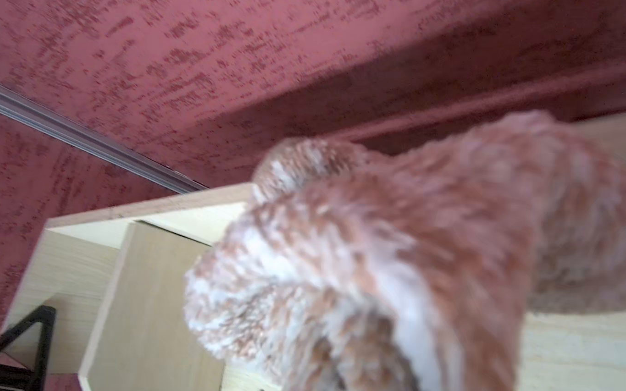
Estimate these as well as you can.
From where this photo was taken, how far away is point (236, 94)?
516 millimetres

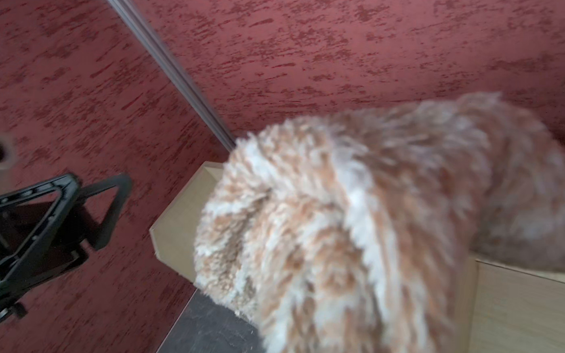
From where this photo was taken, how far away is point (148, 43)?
712 millimetres

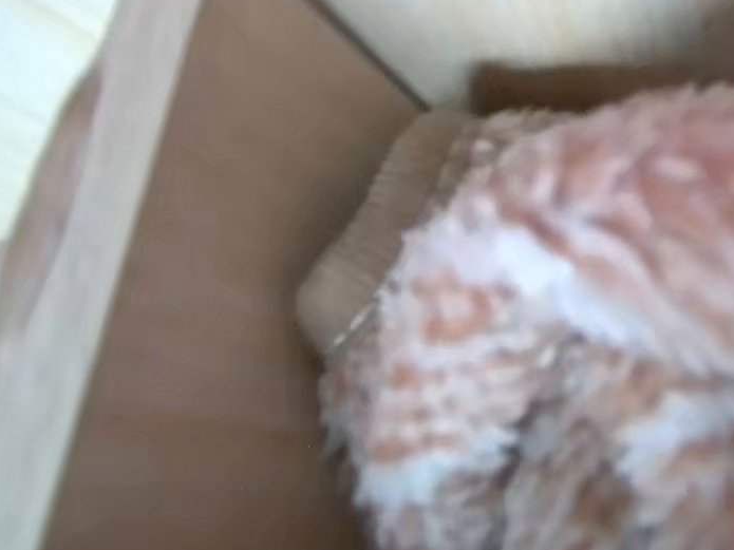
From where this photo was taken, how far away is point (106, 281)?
83 millimetres

